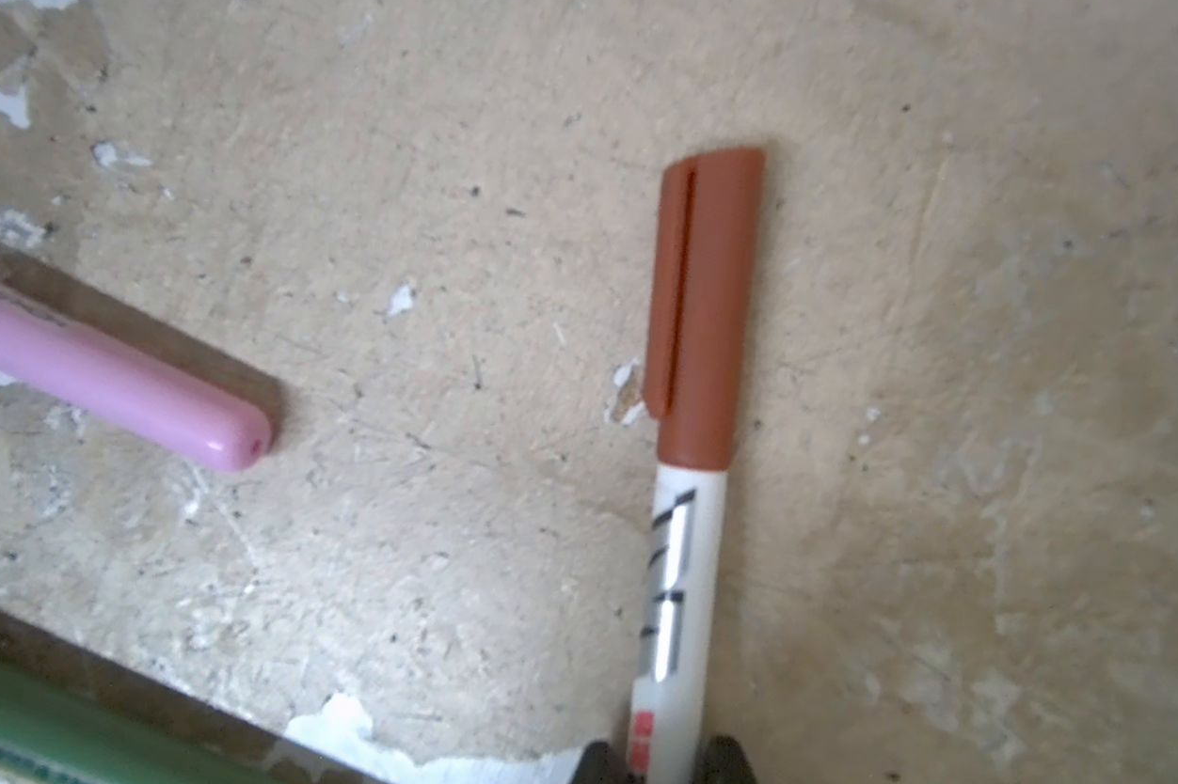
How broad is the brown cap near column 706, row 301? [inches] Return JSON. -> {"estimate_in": 0.5}
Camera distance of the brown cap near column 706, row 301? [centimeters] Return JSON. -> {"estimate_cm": 8.7}
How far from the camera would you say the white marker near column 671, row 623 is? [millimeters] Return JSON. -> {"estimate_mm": 88}
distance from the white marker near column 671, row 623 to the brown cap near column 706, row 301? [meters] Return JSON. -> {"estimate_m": 0.042}
